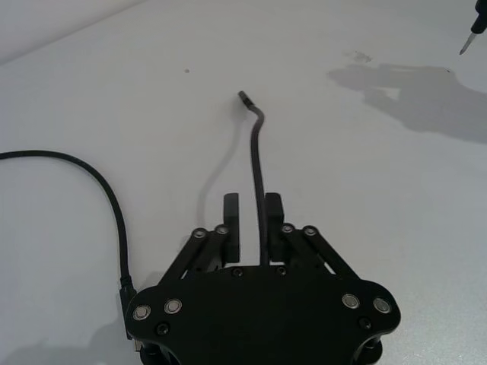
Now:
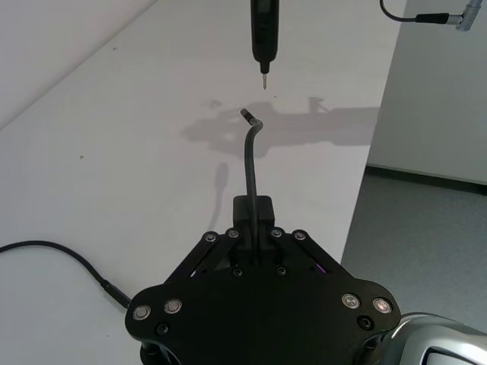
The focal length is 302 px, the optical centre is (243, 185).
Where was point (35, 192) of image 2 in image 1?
[128, 93]
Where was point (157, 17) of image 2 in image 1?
out of view
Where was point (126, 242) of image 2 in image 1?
[221, 187]
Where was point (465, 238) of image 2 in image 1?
out of view
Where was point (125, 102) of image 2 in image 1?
[250, 26]
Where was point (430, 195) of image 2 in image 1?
out of view
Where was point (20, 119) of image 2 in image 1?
[130, 14]
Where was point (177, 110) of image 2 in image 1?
[312, 52]
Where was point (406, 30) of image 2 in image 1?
out of view
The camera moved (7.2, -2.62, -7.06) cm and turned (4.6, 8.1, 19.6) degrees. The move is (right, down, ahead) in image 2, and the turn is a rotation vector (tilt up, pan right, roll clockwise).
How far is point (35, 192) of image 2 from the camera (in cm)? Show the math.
Match in image 1: (128, 93)
Lens distortion: small
Corrected for the turn = (128, 93) rotated by (-4.6, -8.1, -19.6) degrees = (57, 166)
Parallax in y = 166 - 192 = -26 px
Pixels from centre = 166 - 185 = -19 px
Depth = (focal length × move down - pixels from centre × move ahead) / parallax = (302 × (-2.62) - (-19) × (-7.06)) / (-26) = (-791.24 - 134.14) / (-26) = -925.38 / (-26) = 35.6 cm
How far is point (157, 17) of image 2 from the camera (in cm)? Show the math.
Match in image 1: out of view, so can't triangulate
Estimated depth ≈ 63.7 cm
